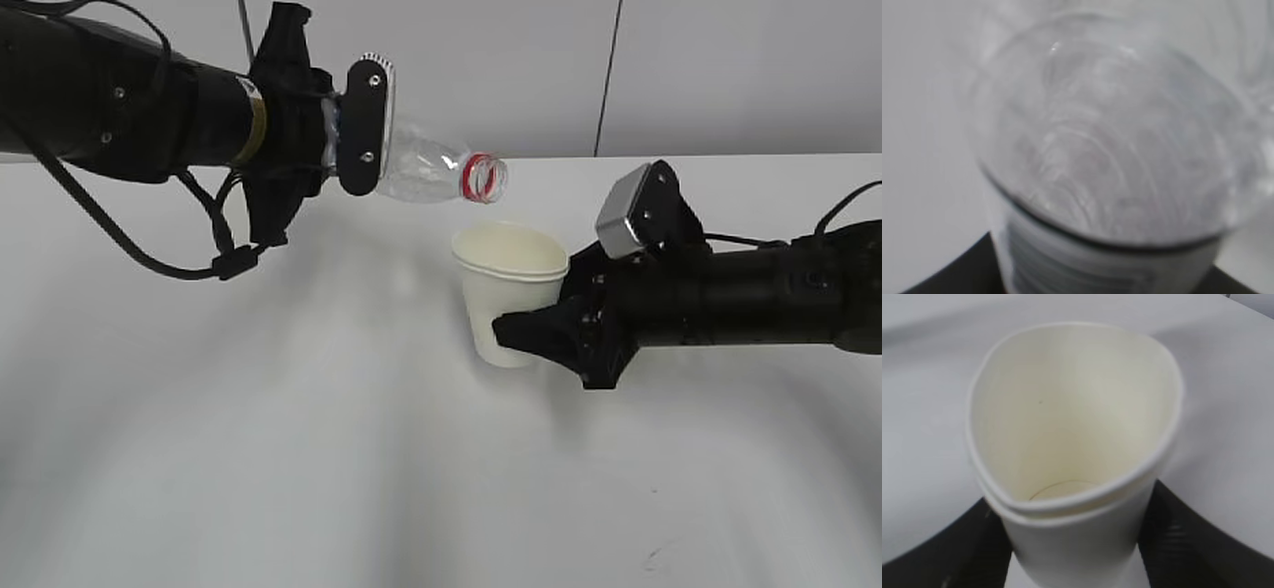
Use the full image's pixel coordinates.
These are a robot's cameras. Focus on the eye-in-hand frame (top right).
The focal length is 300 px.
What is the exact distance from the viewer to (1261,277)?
0.786 feet

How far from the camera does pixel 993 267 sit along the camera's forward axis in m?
0.074

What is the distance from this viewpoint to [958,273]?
0.072 metres

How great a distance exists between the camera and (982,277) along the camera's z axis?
0.070 meters

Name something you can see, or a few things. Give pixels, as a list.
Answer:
- bottle [1115,159]

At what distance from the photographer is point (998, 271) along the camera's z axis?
0.073 m

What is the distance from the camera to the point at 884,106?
27.6cm

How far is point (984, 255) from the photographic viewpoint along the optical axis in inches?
3.12
